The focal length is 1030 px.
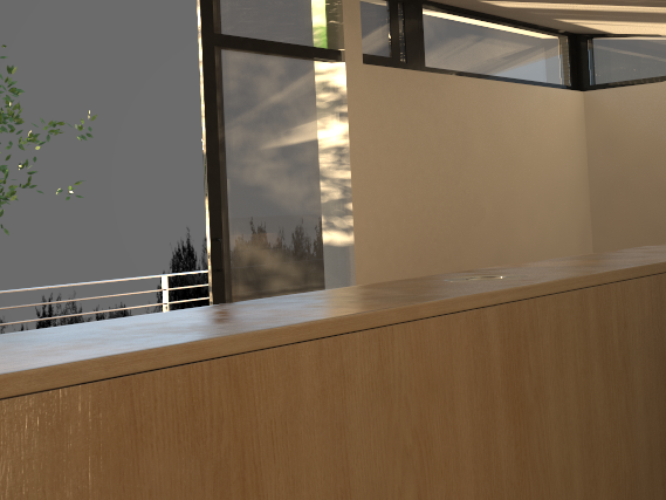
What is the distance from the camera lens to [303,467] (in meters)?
1.17

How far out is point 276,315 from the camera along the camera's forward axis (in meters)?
1.28

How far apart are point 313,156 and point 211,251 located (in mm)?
934

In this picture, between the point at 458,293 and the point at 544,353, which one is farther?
the point at 544,353

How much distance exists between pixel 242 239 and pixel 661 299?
367 cm

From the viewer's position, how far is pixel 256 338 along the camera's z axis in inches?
44.2

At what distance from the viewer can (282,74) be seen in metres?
5.65

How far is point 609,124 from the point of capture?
8.10 metres

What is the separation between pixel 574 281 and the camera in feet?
5.43

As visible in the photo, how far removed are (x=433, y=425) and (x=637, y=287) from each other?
0.65 metres

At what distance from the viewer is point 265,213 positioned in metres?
5.54

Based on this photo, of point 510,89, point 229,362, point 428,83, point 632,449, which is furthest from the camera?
point 510,89

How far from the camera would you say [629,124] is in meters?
7.99

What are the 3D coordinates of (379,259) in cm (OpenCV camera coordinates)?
(28, 5, 621)

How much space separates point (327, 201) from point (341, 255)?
33 centimetres

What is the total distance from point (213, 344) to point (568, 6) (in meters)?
5.89

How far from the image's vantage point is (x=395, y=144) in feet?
20.8

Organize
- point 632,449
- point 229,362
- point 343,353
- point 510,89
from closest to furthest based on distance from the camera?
point 229,362, point 343,353, point 632,449, point 510,89

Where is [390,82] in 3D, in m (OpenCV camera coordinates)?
(0.35, -1.03, 6.32)

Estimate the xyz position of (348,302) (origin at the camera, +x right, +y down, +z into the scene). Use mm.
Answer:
(21, 70, 1408)

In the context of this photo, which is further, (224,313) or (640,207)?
(640,207)

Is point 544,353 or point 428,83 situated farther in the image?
point 428,83

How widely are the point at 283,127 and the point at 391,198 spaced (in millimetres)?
977
